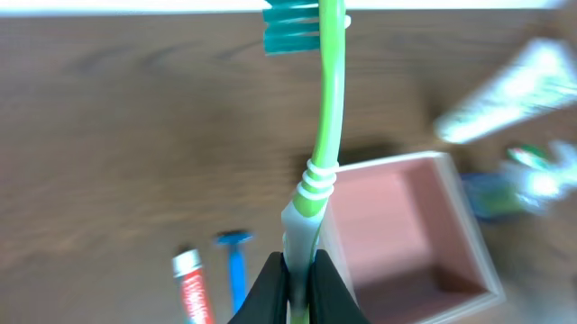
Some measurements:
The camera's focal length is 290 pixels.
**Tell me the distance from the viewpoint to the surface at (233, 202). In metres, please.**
0.397 meters

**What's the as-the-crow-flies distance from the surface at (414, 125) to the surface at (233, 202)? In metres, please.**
0.347 meters

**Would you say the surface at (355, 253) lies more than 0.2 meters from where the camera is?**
Yes

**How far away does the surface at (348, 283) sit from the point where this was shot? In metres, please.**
0.396 meters

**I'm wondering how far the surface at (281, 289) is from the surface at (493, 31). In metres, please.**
0.845 meters

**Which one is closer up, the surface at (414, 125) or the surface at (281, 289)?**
The surface at (281, 289)

